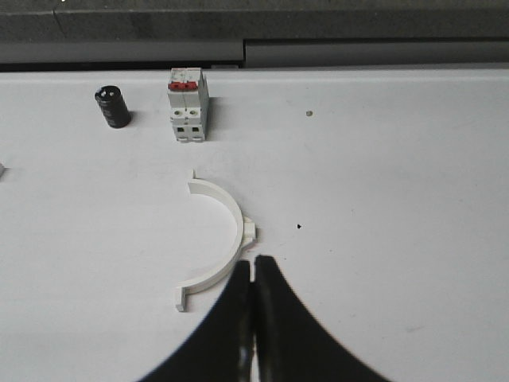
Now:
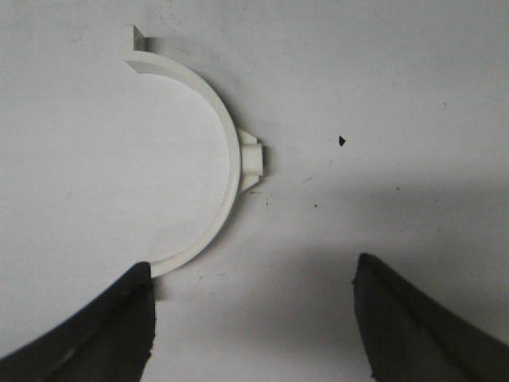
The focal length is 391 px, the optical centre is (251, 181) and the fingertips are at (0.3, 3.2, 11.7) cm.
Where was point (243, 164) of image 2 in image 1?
[244, 231]
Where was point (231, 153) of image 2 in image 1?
[239, 225]
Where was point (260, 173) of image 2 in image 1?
[253, 237]
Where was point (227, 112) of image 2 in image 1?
[238, 206]
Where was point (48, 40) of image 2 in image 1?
[145, 178]
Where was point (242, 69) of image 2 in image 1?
[246, 193]
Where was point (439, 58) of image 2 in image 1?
[349, 189]
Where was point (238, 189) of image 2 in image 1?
[240, 245]
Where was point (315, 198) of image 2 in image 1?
[284, 255]
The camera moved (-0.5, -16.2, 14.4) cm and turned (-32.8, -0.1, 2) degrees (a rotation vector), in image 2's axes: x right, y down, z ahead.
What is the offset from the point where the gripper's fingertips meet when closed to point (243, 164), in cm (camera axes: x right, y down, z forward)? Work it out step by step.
Same point in image 1: (244, 231)
Lens distortion: small
With the camera's turn undone = (244, 231) rotated by (32.8, 0.1, -2) degrees = (242, -5)
Parallax in y = -5 − 164 = -169 px
Pixels from centre = -5 − 181 = -186 px
Depth = (focal length × move down − pixels from centre × move ahead) / parallax = (391 × (-16.2) − (-186) × 14.4) / (-169) = (-6334.2 − (-2678.4)) / (-169) = -3655.8 / (-169) = 21.6 cm
Right of the camera = (x − centre x) × depth / focal length = (243 − 251) × 21.6 / 391 = -0.4 cm
Down from the camera = (y − centre y) × depth / focal length = (164 − 181) × 21.6 / 391 = -0.9 cm
Offset = (right, down, depth) − fingertips = (-0.4, -0.9, 21.6) − (0.3, 3.2, 11.7) = (-0.7, -4.1, 9.9) cm
Between the fingers? no
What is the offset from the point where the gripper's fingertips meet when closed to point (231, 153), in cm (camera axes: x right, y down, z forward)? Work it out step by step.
Same point in image 1: (239, 225)
Lens distortion: small
With the camera's turn undone = (239, 225) rotated by (32.8, 0.1, -2) degrees = (236, -12)
Parallax in y = -12 − 153 = -165 px
Pixels from centre = -12 − 181 = -193 px
Depth = (focal length × move down − pixels from centre × move ahead) / parallax = (391 × (-16.2) − (-193) × 14.4) / (-165) = (-6334.2 − (-2779.2)) / (-165) = -3555 / (-165) = 21.5 cm
Right of the camera = (x − centre x) × depth / focal length = (231 − 251) × 21.5 / 391 = -1.1 cm
Down from the camera = (y − centre y) × depth / focal length = (153 − 181) × 21.5 / 391 = -1.5 cm
Offset = (right, down, depth) − fingertips = (-1.1, -1.5, 21.5) − (0.3, 3.2, 11.7) = (-1.4, -4.7, 9.8) cm
Between the fingers? no
